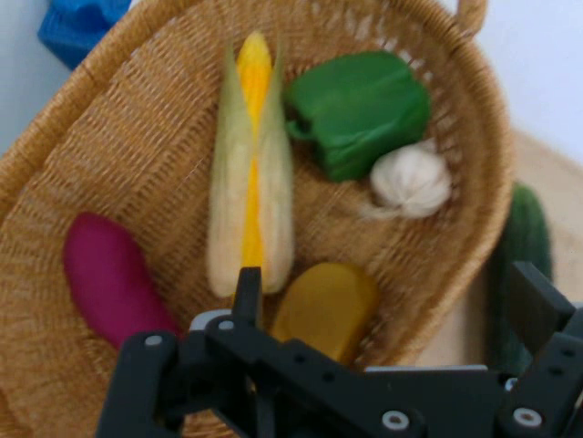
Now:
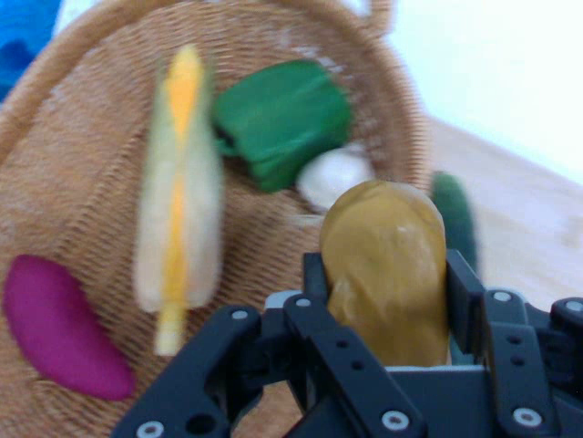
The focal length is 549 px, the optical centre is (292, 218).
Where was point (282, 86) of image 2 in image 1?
[364, 74]
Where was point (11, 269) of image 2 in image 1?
[73, 226]
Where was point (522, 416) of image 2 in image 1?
on the gripper
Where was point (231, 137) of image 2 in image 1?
[306, 121]
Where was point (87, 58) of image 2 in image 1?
[168, 26]
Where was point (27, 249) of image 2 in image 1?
[90, 208]
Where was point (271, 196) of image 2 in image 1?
[337, 186]
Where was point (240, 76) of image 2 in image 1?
[316, 62]
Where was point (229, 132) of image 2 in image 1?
[303, 116]
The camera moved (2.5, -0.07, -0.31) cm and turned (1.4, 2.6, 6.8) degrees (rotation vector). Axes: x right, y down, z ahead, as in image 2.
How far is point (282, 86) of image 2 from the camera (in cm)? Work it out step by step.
Same point in image 1: (364, 74)
Lens distortion: small
With the camera's turn undone = (364, 74) rotated by (-1.4, -2.6, -6.8) degrees = (322, 83)
Parallax in x = 322 - 282 = 40 px
Pixels from centre = 322 - 292 = 30 px
Depth = (focal length × move right - pixels from centre × move ahead) / parallax = (549 × 2.5 - 30 × (-0.31)) / 40 = (1372.5 - (-9.3)) / 40 = 1381.8 / 40 = 34.5 cm
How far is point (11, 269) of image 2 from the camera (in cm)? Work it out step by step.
Same point in image 1: (73, 226)
Lens distortion: small
With the camera's turn undone = (73, 226) rotated by (-1.4, -2.6, -6.8) degrees = (47, 268)
Parallax in x = 47 - 11 = 36 px
Pixels from centre = 47 - 292 = -245 px
Depth = (focal length × move right - pixels from centre × move ahead) / parallax = (549 × 2.5 - (-245) × (-0.31)) / 36 = (1372.5 - 75.95) / 36 = 1296.55 / 36 = 36.0 cm
